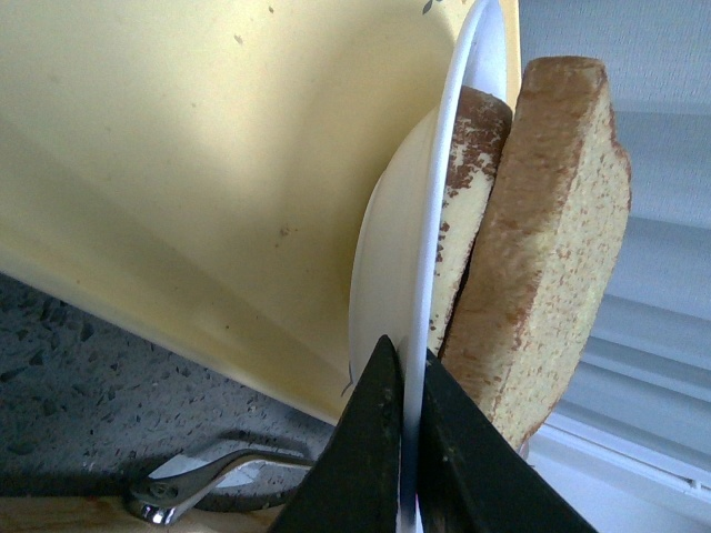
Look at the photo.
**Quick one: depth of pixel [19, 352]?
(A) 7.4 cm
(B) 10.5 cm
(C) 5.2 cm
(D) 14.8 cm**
(A) 7.4 cm

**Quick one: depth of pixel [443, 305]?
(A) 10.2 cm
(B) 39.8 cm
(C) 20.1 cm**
(A) 10.2 cm

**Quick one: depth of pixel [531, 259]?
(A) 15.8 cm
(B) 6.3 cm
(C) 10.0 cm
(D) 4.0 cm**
(C) 10.0 cm

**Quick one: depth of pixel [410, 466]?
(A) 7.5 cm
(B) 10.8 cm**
(A) 7.5 cm

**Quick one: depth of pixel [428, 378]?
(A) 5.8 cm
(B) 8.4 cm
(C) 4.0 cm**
(B) 8.4 cm

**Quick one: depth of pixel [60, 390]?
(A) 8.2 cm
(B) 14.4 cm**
(A) 8.2 cm

